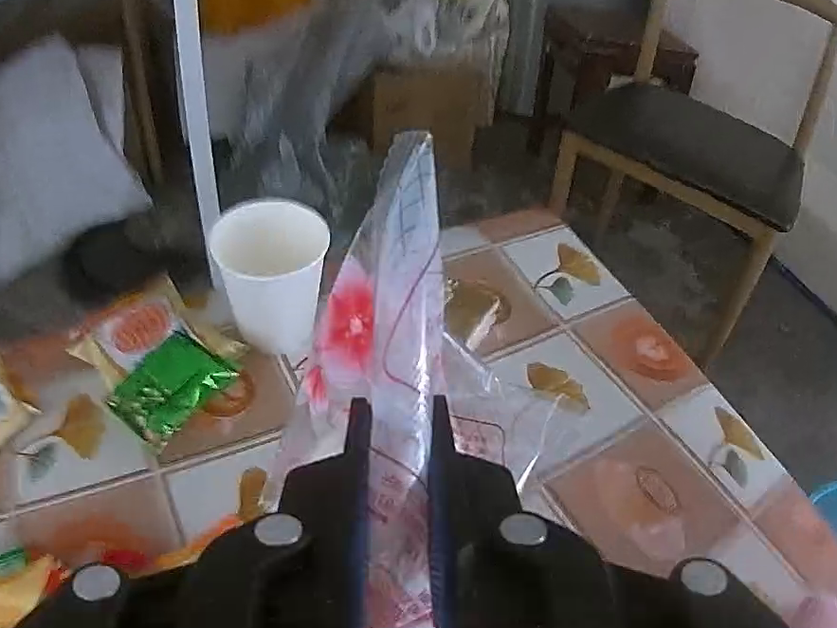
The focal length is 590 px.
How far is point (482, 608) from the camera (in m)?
0.066
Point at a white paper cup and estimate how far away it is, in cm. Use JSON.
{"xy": [269, 246], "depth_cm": 37.1}
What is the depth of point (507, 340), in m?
0.417
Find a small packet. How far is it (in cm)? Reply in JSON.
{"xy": [179, 375], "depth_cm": 33.4}
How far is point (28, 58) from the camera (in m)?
1.066
